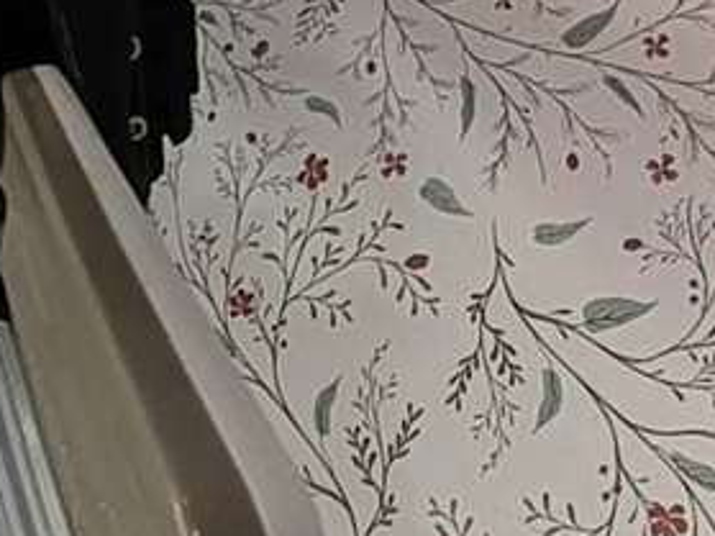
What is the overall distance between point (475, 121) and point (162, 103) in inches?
8.96

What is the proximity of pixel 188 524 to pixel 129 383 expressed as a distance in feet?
0.065

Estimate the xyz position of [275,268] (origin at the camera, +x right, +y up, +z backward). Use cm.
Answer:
(-4.1, 0.0, -44.1)

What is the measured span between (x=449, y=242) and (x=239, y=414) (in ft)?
1.052

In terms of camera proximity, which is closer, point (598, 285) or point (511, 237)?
point (598, 285)

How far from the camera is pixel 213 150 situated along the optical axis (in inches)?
19.30

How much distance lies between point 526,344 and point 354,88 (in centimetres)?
17.3

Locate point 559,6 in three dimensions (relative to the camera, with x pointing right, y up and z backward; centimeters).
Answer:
(10.3, 12.7, -41.6)

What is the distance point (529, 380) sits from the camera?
36.2 centimetres

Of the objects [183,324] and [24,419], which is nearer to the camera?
[183,324]

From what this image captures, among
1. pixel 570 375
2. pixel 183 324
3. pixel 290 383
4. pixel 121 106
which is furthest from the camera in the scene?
pixel 290 383

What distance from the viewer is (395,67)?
1.479 feet

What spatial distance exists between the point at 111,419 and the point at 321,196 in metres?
0.356

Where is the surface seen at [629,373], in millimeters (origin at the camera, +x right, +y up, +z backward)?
(110, -43, -343)

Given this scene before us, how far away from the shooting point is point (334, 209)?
437 millimetres

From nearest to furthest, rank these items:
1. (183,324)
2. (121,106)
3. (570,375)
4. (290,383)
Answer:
(183,324)
(121,106)
(570,375)
(290,383)

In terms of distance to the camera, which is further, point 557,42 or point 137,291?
point 557,42

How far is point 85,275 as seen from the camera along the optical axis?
10.6 centimetres

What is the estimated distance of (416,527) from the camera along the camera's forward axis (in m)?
0.361

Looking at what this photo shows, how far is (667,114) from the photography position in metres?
0.372

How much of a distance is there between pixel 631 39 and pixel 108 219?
33.8 centimetres

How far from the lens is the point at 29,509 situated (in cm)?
45.7

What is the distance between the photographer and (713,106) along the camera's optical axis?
36.3cm
